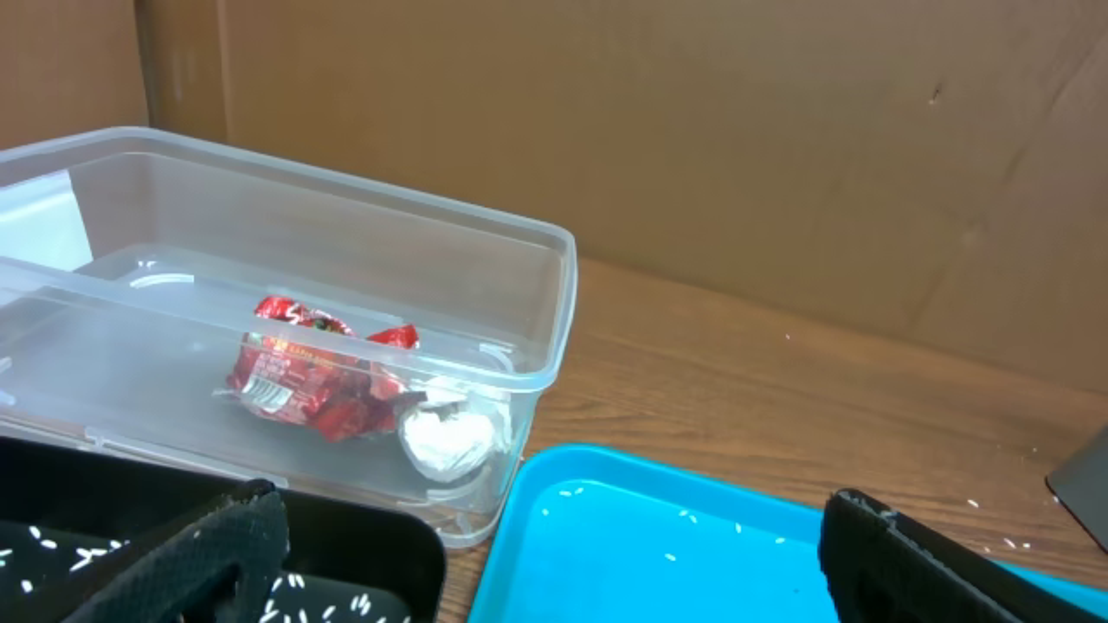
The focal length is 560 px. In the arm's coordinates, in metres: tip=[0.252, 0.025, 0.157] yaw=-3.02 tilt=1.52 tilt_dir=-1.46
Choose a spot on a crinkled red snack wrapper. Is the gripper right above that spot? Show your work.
Crinkled red snack wrapper: at (298, 383)
Going straight down, the gripper lands: below the picture
Error right in the picture ≈ -0.091 m
Error up in the picture ≈ 0.128 m
Picture right, in the arm's axes = (cos(yaw), sin(yaw)) = (cos(-3.02), sin(-3.02)) = (-0.993, -0.121)
Picture up, in the arm's axes = (-sin(yaw), cos(yaw)) = (0.121, -0.993)
Move = error right × picture right + error up × picture up = -0.091 × (-0.993, -0.121) + 0.128 × (0.121, -0.993) = (0.106, -0.116) m
Target = tip + move = (0.252, 0.025) + (0.106, -0.116) = (0.358, -0.091) m
Distance to move = √(0.106² + (-0.116)²) = 0.157 m
Lined up (within 0.02 m)? 0.157 ≥ 0.02, so no
